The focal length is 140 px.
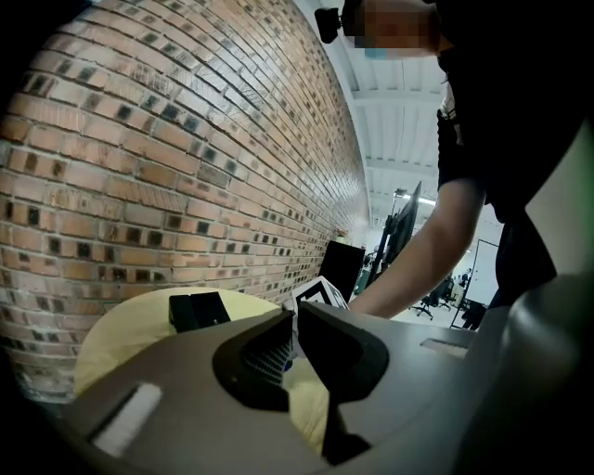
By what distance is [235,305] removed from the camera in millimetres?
440

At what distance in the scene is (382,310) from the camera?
22.9 centimetres

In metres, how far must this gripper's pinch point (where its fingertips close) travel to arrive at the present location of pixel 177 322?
0.27

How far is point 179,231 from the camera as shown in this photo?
37.4cm

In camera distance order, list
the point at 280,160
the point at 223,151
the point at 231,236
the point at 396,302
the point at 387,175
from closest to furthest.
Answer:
the point at 396,302 < the point at 223,151 < the point at 231,236 < the point at 280,160 < the point at 387,175

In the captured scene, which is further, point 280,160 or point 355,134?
point 355,134

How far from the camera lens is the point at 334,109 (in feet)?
3.13

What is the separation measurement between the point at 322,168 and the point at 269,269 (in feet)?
2.80

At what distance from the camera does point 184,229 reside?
0.39 metres

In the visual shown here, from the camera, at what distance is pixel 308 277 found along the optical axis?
140.2 cm

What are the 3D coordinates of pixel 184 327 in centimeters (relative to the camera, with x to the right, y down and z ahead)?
(-21.1, 17.3, 19.2)

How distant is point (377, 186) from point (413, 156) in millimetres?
1523

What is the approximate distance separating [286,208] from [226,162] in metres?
0.42

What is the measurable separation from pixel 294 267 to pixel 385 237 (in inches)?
44.33

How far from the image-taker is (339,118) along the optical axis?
1.06 m

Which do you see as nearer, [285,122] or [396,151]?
[285,122]

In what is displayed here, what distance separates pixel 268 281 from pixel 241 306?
1.308ft

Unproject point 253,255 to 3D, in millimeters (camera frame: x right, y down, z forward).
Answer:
(-219, 100, 688)

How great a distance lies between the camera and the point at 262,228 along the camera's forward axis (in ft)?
2.26

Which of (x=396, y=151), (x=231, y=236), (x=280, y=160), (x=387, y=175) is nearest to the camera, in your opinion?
(x=231, y=236)

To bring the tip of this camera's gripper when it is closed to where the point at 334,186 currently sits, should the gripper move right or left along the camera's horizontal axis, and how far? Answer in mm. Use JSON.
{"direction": "right", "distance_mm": 365}

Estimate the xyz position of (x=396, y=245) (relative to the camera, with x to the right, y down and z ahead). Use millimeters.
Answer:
(918, 88, 1137)

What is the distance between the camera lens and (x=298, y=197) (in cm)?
88.0

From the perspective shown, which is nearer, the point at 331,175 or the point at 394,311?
the point at 394,311

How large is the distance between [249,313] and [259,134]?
70.3cm

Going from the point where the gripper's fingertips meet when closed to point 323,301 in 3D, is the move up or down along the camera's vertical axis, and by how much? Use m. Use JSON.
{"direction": "down", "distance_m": 0.037}

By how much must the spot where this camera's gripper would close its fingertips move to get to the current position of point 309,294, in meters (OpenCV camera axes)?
(0.011, 0.036, 0.094)
